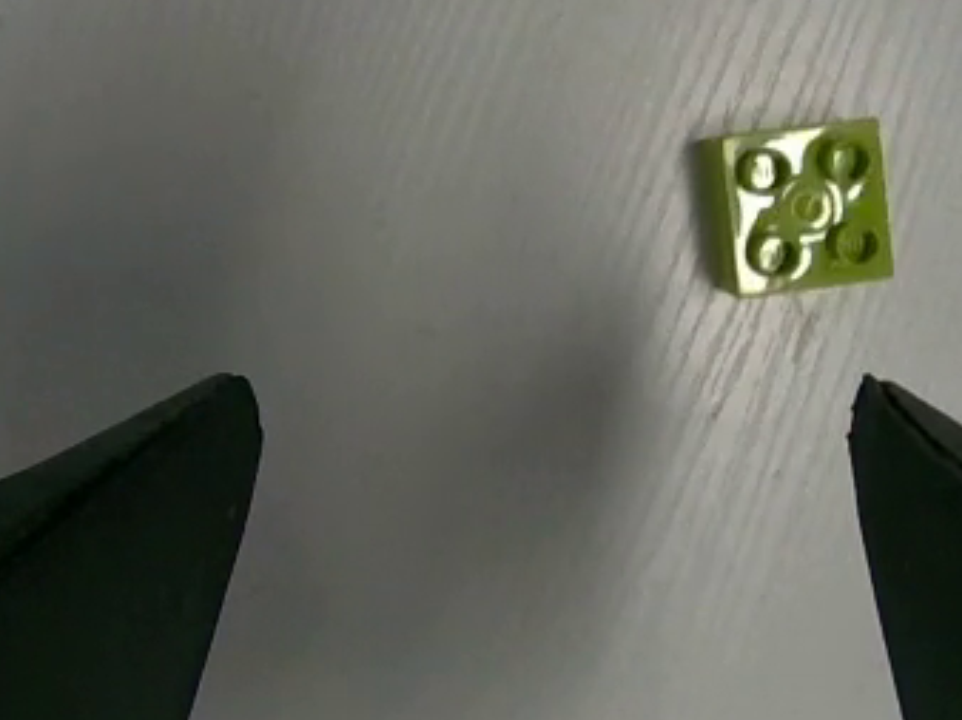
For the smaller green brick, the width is 33 mm.
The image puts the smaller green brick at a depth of 214 mm.
